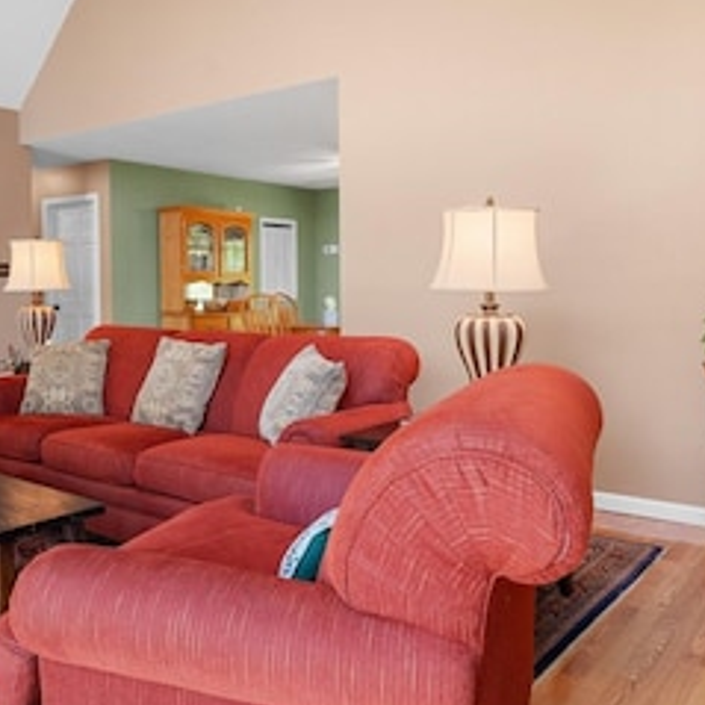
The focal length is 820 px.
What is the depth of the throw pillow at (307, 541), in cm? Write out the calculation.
Edges: (327, 510), (305, 582)
True size ≈ 13.6 cm
Size in pixels = √((327 − 305)² + (582 − 510)²) = 75 px
Distance from the camera = focal length × true size ÷ size in pixels = 820 × 13.6 ÷ 75 = 148.7 cm
